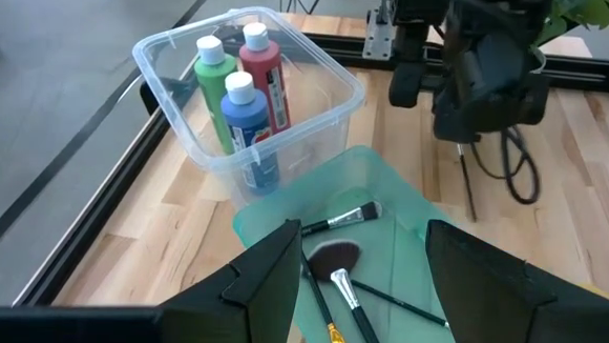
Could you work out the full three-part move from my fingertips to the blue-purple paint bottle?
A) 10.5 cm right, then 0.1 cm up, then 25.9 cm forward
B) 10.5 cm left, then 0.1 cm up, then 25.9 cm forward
B
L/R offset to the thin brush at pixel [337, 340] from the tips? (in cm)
0.8 cm left
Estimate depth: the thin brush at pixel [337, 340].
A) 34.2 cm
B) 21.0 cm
A
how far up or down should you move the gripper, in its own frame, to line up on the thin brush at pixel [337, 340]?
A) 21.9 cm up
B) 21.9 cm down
B
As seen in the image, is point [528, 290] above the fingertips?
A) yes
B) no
B
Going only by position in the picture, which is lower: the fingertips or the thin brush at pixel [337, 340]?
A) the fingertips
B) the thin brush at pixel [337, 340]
B
